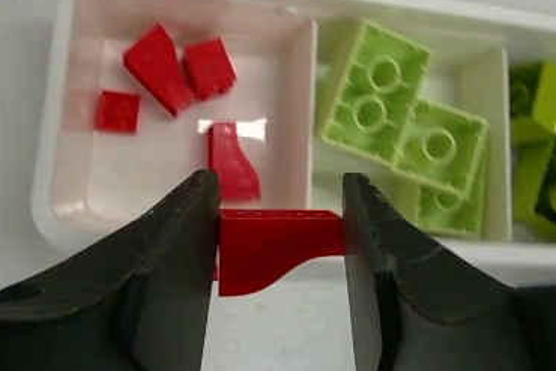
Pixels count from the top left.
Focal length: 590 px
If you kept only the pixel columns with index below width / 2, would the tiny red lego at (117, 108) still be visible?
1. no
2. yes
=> 2
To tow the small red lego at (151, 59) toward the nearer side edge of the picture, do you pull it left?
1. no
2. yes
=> 2
